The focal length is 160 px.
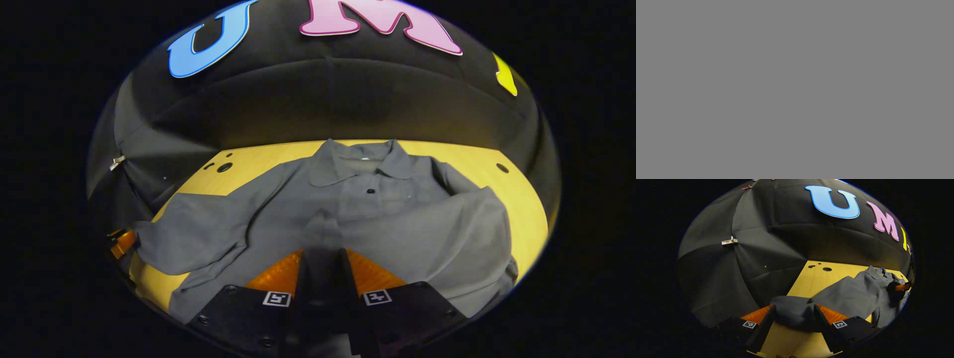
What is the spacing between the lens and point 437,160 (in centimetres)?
26.9

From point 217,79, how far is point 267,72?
0.477ft

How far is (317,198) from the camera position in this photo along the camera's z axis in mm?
273

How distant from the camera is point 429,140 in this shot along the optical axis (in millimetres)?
375

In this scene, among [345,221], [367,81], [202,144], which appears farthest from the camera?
[202,144]

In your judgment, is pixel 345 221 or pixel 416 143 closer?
pixel 345 221

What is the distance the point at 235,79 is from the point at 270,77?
94 mm

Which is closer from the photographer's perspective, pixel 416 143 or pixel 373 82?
pixel 373 82

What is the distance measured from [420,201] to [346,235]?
139 millimetres

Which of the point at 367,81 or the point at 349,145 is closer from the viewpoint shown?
the point at 367,81

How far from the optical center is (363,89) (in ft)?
0.953

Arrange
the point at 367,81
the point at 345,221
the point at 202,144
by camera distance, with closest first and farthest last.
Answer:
the point at 345,221 < the point at 367,81 < the point at 202,144

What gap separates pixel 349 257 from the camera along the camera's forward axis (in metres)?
0.114

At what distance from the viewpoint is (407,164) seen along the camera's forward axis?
0.299 metres

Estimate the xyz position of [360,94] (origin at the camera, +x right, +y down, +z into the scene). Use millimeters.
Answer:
(96, -227, 303)

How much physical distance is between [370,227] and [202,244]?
0.804 feet

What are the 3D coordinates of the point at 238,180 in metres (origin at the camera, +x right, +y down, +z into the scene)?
(-0.195, -0.008, 0.353)

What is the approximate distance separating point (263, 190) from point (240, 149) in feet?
1.067

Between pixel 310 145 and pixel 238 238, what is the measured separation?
0.334 meters

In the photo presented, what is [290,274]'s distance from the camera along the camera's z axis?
0.299ft

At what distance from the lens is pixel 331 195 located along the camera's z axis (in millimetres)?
272

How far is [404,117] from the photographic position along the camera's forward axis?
1.083 ft

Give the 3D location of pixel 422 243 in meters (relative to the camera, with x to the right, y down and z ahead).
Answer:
(0.127, 0.085, 0.152)
